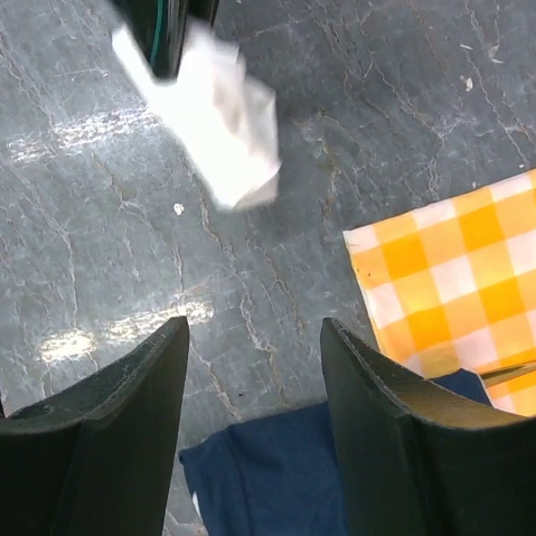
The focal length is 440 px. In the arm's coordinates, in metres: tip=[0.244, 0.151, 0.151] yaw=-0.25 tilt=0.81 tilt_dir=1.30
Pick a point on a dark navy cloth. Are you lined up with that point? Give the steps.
Dark navy cloth: pixel (264, 476)
Going straight down, the gripper lands at: (253, 290)
Error right in the picture ≈ 0.006 m
Error up in the picture ≈ -0.119 m
Picture right, in the arm's axes = (cos(yaw), sin(yaw)) = (cos(-0.25), sin(-0.25)) = (0.969, -0.247)
Picture up, in the arm's axes = (-sin(yaw), cos(yaw)) = (0.247, 0.969)
Move = error right × picture right + error up × picture up = 0.006 × (0.969, -0.247) + (-0.119) × (0.247, 0.969) = (-0.024, -0.117) m
Target = tip + move = (0.244, 0.151) + (-0.024, -0.117) = (0.220, 0.034) m
Distance to move = √((-0.024)² + (-0.117)²) = 0.119 m
Lined up (within 0.02 m)? 0.119 ≥ 0.02, so no
